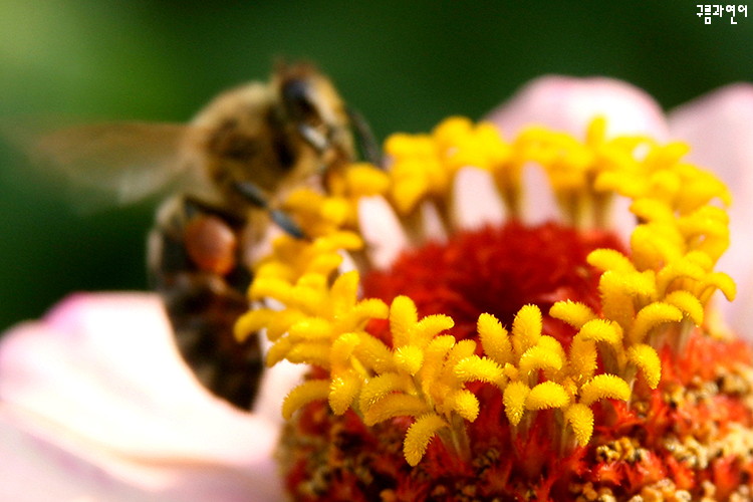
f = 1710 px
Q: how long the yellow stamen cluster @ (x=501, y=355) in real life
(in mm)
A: 19
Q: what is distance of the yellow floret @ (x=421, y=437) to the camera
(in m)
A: 0.061
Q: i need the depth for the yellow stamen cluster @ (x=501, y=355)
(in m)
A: 0.062
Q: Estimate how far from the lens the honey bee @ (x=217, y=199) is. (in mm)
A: 73
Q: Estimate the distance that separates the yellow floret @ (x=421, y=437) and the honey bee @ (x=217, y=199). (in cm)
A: 1.7
